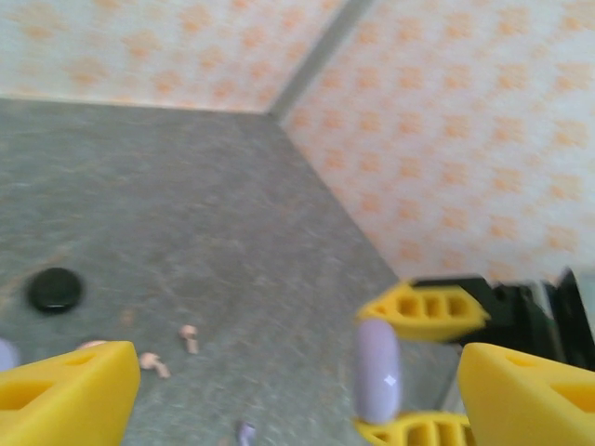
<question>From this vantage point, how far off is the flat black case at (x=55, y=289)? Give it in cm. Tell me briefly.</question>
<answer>The flat black case at (x=55, y=289) sits 35.6 cm from the camera.</answer>
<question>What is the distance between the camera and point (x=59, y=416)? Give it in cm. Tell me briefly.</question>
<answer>Point (x=59, y=416) sits 6.4 cm from the camera.</answer>
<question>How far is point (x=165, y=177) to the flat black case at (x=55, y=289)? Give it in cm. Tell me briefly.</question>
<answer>The estimated distance from the flat black case at (x=55, y=289) to point (x=165, y=177) is 25.4 cm.</answer>
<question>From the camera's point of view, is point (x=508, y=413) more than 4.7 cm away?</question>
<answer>Yes.</answer>
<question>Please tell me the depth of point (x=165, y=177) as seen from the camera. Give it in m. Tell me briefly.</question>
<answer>Along the camera's viewing axis, point (x=165, y=177) is 0.566 m out.</answer>
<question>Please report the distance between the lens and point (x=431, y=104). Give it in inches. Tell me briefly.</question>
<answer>Point (x=431, y=104) is at a depth of 29.3 in.</answer>
